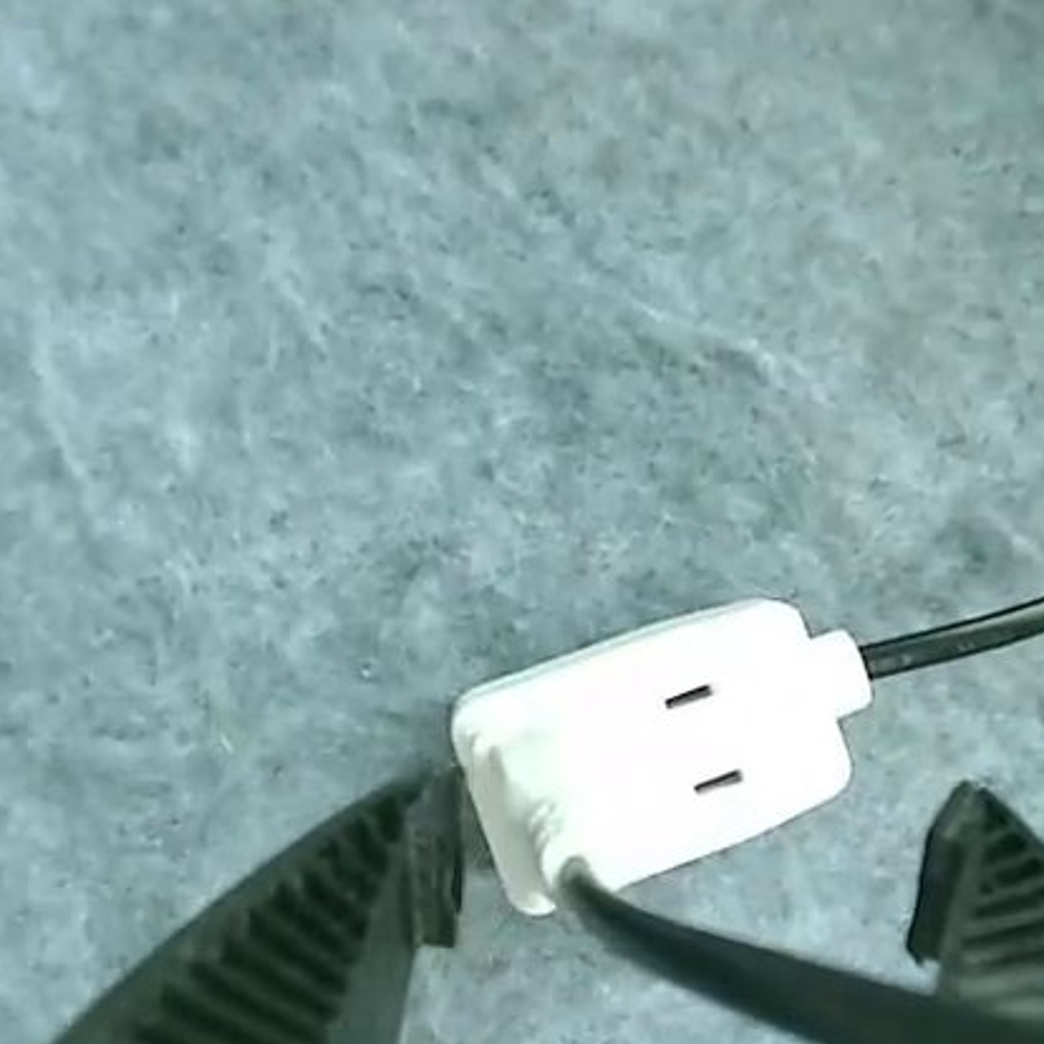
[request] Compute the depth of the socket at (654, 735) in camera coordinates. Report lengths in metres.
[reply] Approx. 0.147 metres.
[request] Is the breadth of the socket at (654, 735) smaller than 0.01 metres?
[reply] Nope.
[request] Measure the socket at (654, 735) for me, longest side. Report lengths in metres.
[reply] Approx. 0.056 metres.
